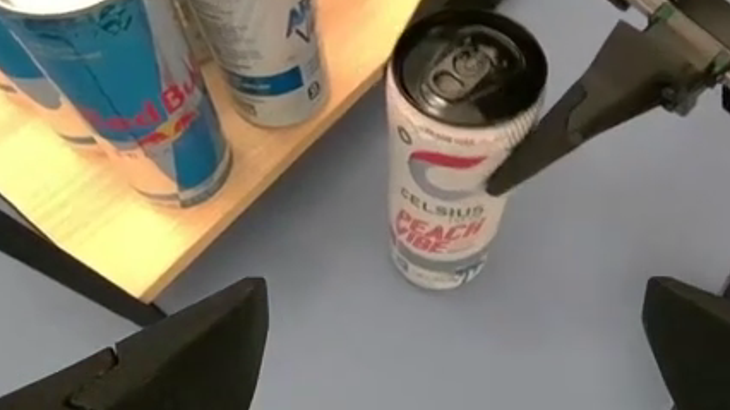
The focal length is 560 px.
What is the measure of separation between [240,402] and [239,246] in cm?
22.8

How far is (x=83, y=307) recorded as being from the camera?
30.3cm

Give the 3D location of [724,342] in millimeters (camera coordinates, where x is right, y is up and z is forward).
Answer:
(54, -21, 79)

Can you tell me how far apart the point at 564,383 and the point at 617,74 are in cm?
17.3

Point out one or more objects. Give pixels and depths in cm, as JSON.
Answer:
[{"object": "can", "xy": [456, 167], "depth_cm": 19.1}]

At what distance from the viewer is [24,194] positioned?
289 mm

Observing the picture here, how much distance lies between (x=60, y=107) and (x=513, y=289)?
24.3 centimetres

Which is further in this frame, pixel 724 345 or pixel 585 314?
pixel 585 314

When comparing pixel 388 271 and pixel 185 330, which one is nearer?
pixel 185 330

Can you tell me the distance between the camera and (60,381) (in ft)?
0.222

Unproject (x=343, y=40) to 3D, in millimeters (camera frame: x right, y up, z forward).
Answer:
(-12, 95, 323)

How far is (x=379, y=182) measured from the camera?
33.4cm

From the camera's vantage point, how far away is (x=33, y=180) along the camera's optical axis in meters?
0.292

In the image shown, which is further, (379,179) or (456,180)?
(379,179)

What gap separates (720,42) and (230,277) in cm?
25.0

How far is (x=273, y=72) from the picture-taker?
26.1 centimetres

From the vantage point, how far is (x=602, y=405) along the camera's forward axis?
0.891 ft

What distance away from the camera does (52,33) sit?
0.174m
